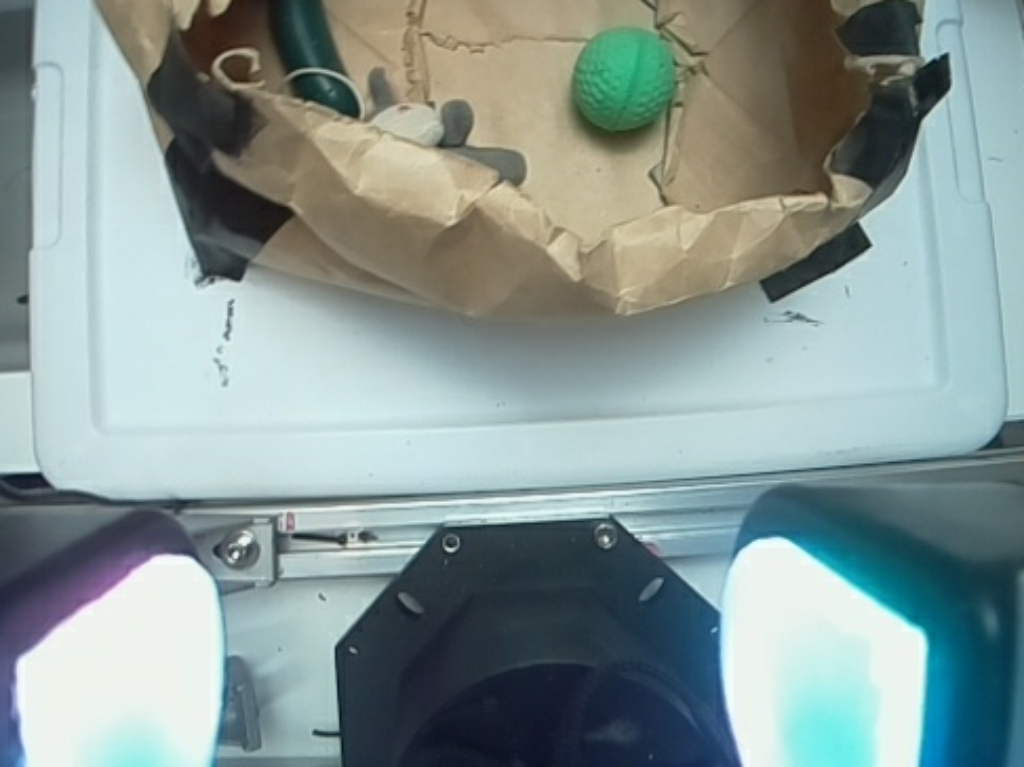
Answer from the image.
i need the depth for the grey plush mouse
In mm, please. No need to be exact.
265 mm
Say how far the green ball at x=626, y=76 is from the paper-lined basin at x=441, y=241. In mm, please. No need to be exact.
126 mm
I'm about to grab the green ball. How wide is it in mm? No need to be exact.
40 mm
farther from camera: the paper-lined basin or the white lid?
The white lid
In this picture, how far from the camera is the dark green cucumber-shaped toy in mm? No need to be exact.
294 mm
